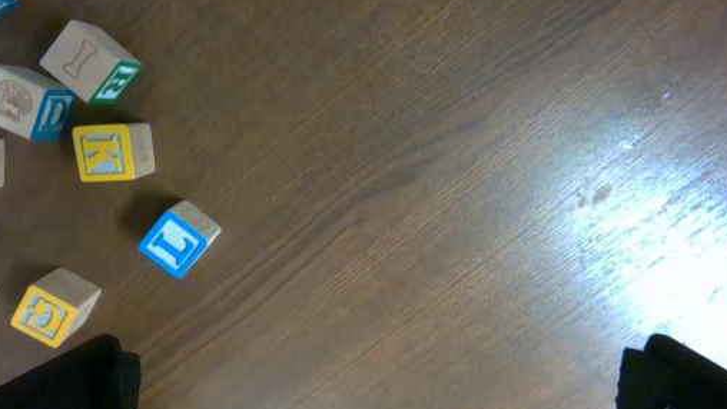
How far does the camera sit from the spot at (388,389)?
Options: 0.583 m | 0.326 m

0.326 m

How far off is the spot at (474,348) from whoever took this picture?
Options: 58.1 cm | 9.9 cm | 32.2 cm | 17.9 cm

32.2 cm

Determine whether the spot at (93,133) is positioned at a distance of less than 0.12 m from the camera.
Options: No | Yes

No

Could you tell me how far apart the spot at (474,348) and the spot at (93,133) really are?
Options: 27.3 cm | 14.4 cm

27.3 cm

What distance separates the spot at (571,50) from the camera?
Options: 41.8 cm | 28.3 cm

28.3 cm

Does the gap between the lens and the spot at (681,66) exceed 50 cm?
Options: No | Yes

No

